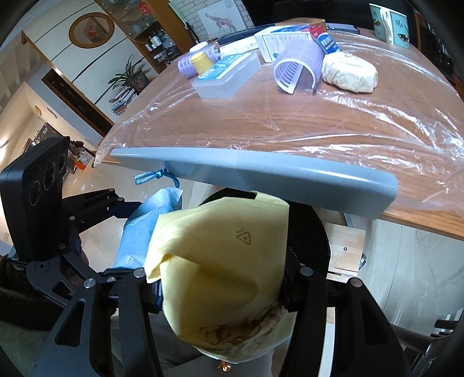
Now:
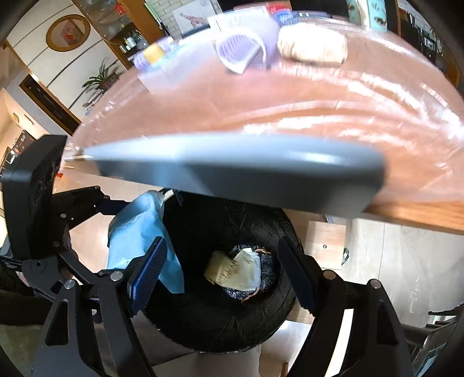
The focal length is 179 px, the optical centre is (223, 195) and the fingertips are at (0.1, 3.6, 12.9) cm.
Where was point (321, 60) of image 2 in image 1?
[357, 90]
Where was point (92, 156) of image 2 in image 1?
[148, 155]
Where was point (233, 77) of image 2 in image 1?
[284, 96]
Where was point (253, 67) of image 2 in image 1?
[302, 89]
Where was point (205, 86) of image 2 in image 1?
[260, 102]
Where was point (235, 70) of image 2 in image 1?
[287, 91]
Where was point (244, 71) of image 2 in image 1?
[293, 92]
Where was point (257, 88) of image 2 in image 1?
[306, 111]
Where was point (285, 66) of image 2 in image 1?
[328, 92]
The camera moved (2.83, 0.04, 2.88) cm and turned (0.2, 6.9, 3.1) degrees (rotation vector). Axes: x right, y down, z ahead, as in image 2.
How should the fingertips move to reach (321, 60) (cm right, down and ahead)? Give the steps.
In image 1: (357, 90)
Lens distortion: large, but it mostly cancels out here
Without the rotation = (357, 90) rotated by (-0.2, -6.9, -3.1) degrees = (321, 93)
Shift in y = 93 - 60 = 33 px
Pixels from centre = 93 - 195 = -102 px
Depth = (focal length × move down - pixels from centre × move ahead) / shift = (179 × 0.04 - (-102) × 2.88) / 33 = (7.16 - (-293.76)) / 33 = 300.92 / 33 = 9.1 cm
Right of the camera ≈ 7.5 cm
Down from the camera ≈ -10.2 cm
Offset = (right, down, depth) - fingertips = (7.5, -10.2, 9.1) - (0.1, 3.6, 12.9) = (7.4, -13.8, -3.8) cm
Between the fingers? no
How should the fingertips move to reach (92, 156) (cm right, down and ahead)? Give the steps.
In image 1: (148, 155)
Lens distortion: too large to triangulate
Estimated depth ≈ 13.0 cm
Right of the camera ≈ -12.2 cm
Down from the camera ≈ -3.6 cm
Offset = (right, down, depth) - fingertips = (-12.2, -3.6, 13.0) - (0.1, 3.6, 12.9) = (-12.3, -7.2, 0.1) cm
Between the fingers? no
